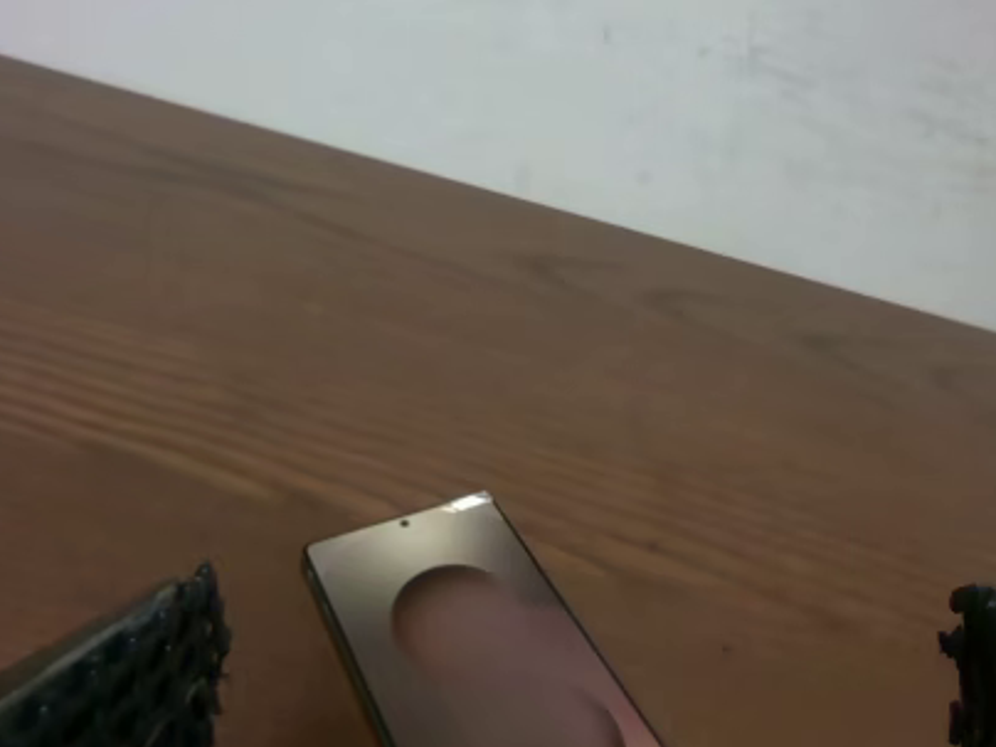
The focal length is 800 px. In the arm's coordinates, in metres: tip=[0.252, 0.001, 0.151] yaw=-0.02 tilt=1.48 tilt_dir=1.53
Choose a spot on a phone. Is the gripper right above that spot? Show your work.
Phone: at (501, 711)
Spot straight below the gripper: below the picture
Offset right in the picture ≈ 0.008 m
Offset up in the picture ≈ 0.092 m
Picture right, in the arm's axes = (cos(yaw), sin(yaw)) = (cos(-0.02), sin(-0.02)) = (1.000, -0.020)
Picture up, in the arm's axes = (-sin(yaw), cos(yaw)) = (0.020, 1.000)
Move = offset right × picture right + offset up × picture up = 0.008 × (1.000, -0.020) + 0.092 × (0.020, 1.000) = (0.010, 0.092) m
Goal = tip + move = (0.252, 0.001) + (0.010, 0.092) = (0.262, 0.093) m
Distance to move = √(0.010² + 0.092²) = 0.093 m
Lined up (within 0.02 m)? 0.093 ≥ 0.02, so no
